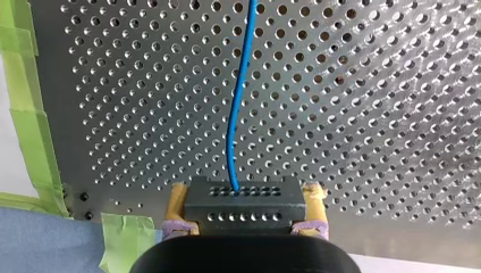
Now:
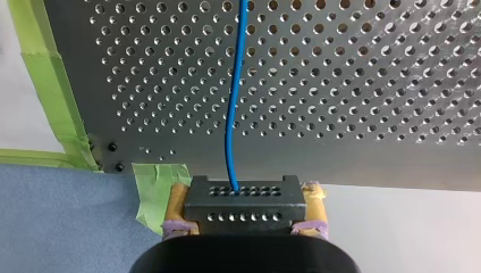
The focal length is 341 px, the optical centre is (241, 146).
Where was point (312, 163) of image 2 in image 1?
hidden
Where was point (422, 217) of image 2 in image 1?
out of view
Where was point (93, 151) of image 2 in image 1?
[66, 199]
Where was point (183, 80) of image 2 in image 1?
[155, 144]
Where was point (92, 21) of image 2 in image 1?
[78, 89]
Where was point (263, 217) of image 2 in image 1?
moved
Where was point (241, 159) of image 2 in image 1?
hidden
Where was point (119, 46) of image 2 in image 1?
[101, 111]
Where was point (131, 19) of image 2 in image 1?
[113, 91]
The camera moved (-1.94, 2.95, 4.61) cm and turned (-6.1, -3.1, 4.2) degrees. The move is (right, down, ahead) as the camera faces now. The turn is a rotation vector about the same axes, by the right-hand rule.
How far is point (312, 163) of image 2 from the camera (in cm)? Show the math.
In image 1: hidden, so can't triangulate
Depth ≈ 38.1 cm
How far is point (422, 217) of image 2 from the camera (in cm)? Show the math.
In image 1: out of view, so can't triangulate
Depth ≈ 40.4 cm
